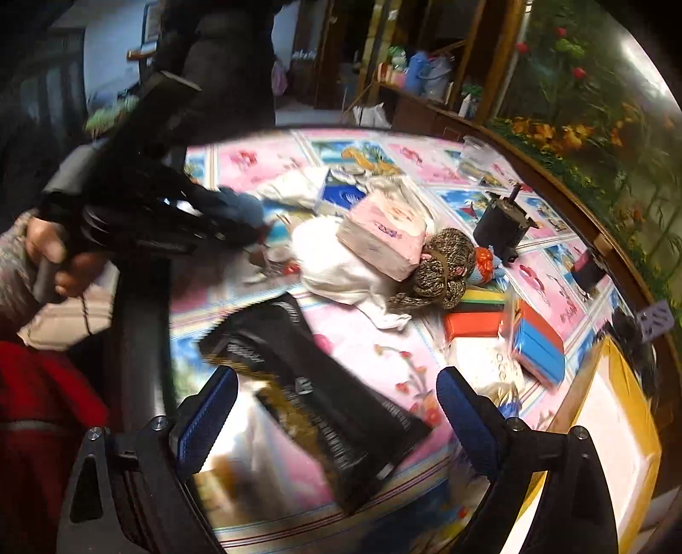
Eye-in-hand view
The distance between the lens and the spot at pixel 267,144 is 35 centimetres.
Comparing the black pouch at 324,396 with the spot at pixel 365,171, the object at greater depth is the spot at pixel 365,171.
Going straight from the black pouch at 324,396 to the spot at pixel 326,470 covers 5 centimetres.
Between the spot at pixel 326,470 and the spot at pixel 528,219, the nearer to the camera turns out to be the spot at pixel 326,470.
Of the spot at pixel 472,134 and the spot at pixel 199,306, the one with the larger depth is the spot at pixel 472,134.
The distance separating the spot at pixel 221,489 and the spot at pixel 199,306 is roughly 13 centimetres.
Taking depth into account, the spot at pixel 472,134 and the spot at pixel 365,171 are 137 centimetres apart.
